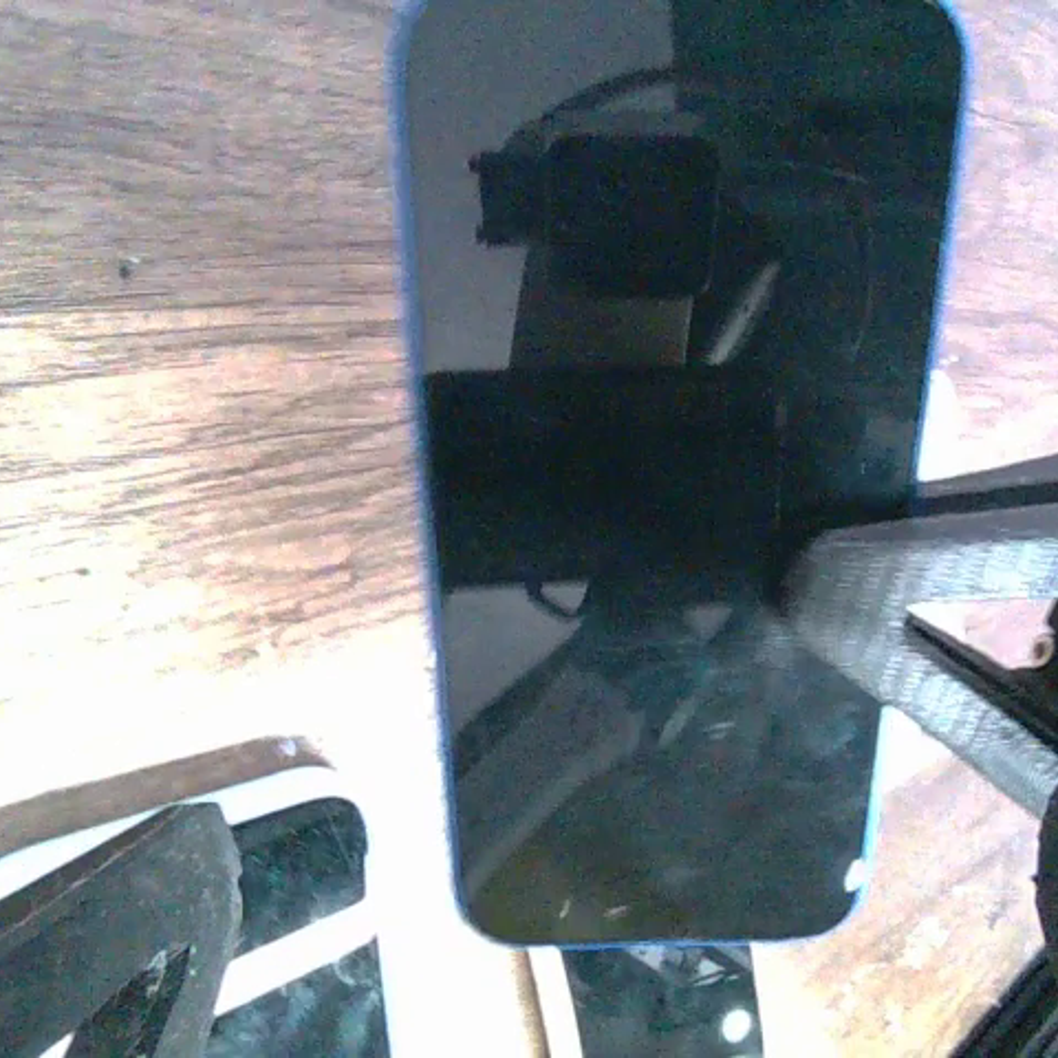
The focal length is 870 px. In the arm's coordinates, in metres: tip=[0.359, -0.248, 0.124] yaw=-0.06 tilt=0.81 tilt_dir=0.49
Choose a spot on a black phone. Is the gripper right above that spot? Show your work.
Black phone: at (677, 203)
Going straight down, the gripper lands at: (272, 686)
Error right in the image ≈ 0.016 m
Error up in the image ≈ 0.075 m
Image right, in the arm's axes = (cos(yaw), sin(yaw)) = (cos(-0.06), sin(-0.06)) = (0.998, -0.060)
Image up, in the arm's axes = (-sin(yaw), cos(yaw)) = (0.060, 0.998)
Move = error right * image right + error up * image up = 0.016 * (0.998, -0.060) + 0.075 * (0.060, 0.998) = (0.020, 0.074) m
New position = tip + move = (0.359, -0.248) + (0.020, 0.074) = (0.379, -0.174) m
Distance to move = sqrt(0.020^2 + 0.074^2) = 0.077 m
Lined up (within 0.02 m)? 0.077 >= 0.02, so no
